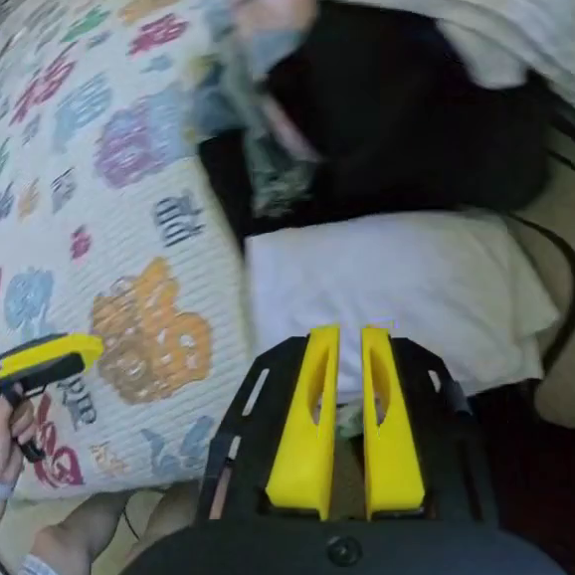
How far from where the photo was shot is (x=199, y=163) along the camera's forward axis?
35.0 centimetres

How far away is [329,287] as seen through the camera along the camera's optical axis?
0.871 feet

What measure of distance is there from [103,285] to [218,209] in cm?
18.3

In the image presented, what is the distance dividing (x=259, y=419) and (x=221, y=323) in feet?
0.879

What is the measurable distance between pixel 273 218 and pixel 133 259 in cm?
18.7

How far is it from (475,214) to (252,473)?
0.313 metres

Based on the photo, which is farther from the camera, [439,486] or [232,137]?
[232,137]

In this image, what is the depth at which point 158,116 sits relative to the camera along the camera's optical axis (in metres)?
0.357

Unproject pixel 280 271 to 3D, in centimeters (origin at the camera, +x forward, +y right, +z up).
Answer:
(28.1, -0.8, 1.6)

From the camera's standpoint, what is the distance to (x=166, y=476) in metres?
0.322

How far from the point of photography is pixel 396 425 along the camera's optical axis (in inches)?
2.58

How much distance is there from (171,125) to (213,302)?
258 mm

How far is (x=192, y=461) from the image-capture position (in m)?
0.323

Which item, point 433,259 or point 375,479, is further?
point 433,259

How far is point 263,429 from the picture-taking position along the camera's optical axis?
72 millimetres

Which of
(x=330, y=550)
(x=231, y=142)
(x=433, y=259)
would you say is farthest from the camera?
(x=231, y=142)

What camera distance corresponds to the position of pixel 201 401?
32.8cm

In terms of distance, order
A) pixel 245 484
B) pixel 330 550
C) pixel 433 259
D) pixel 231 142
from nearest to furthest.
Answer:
pixel 330 550, pixel 245 484, pixel 433 259, pixel 231 142

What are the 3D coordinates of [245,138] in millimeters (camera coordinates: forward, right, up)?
(333, -59, 186)

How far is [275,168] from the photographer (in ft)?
1.050

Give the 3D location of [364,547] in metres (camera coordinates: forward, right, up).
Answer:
(0.035, 0.012, -0.047)

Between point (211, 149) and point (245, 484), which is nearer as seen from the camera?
point (245, 484)

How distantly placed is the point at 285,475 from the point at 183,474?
0.365 metres
